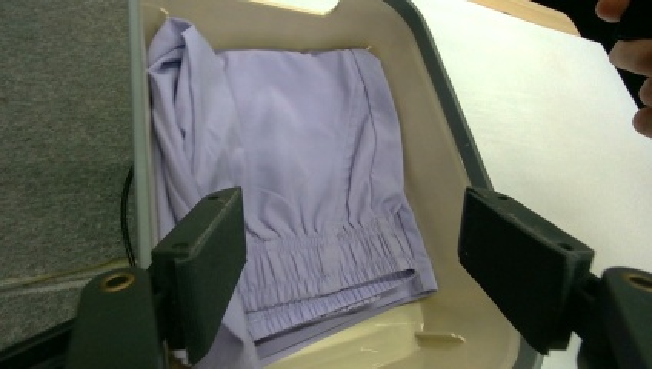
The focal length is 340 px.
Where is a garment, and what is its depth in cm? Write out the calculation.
Position in the image: (308, 139)
Edges: (249, 49), (316, 338)
Apparent span = √((316 − 249)² + (338 − 49)²) = 297 px
Physical span ≈ 21.2 cm
Distance = focal length × physical span / apparent span = 340 × 21.2 / 297 = 24.3 cm
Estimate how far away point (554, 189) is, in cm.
40.7
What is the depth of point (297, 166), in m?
0.24
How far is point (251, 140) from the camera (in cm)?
23.0
